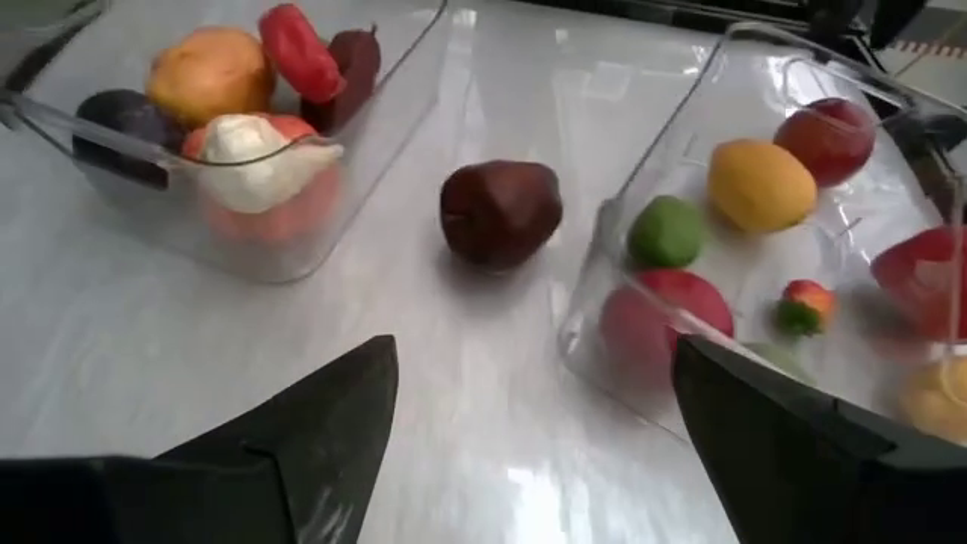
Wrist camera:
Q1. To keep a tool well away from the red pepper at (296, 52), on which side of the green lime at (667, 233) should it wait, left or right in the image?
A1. right

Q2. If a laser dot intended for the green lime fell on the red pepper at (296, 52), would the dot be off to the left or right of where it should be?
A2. left

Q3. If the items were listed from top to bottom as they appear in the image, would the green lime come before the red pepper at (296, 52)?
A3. no

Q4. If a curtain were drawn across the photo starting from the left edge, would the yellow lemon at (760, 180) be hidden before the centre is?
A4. no

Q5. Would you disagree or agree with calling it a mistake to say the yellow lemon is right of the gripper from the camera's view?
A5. disagree

